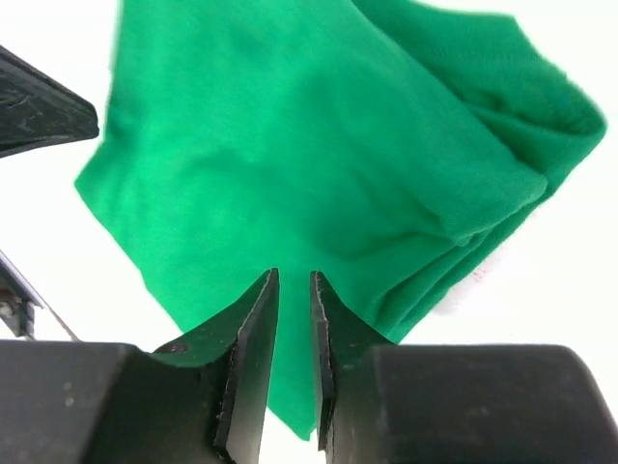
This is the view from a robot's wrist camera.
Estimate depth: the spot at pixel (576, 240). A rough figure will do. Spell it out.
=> thirteen centimetres
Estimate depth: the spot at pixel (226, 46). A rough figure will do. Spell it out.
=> seventeen centimetres
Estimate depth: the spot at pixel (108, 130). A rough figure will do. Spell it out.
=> twenty-three centimetres
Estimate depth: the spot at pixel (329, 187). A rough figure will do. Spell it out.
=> fifteen centimetres
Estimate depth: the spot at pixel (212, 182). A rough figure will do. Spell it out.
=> eighteen centimetres
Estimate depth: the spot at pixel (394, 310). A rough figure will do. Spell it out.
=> fifteen centimetres
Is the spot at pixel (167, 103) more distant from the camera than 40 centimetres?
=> no
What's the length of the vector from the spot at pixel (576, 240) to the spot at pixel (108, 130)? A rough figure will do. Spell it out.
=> twenty-five centimetres
